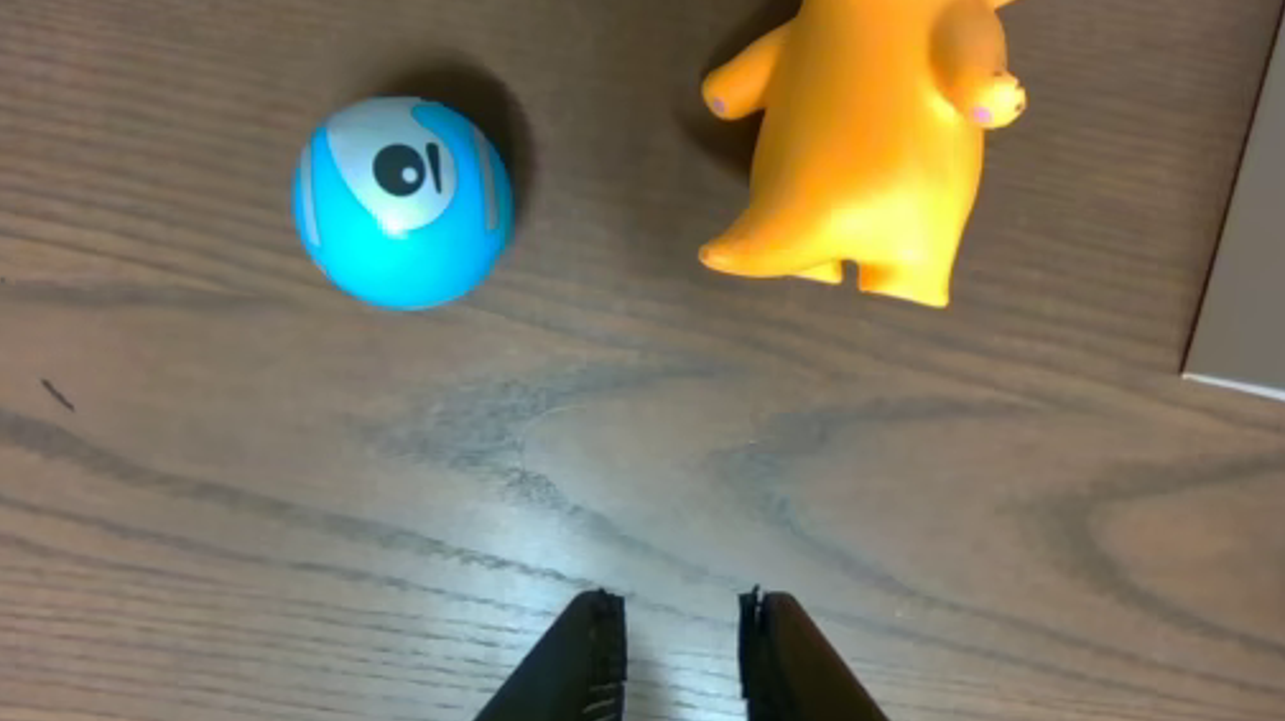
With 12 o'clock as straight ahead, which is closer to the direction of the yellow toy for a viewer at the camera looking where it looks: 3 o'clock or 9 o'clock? 3 o'clock
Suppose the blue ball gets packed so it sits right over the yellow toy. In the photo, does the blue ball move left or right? Right
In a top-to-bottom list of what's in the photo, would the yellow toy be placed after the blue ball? No
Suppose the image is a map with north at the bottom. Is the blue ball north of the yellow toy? Yes
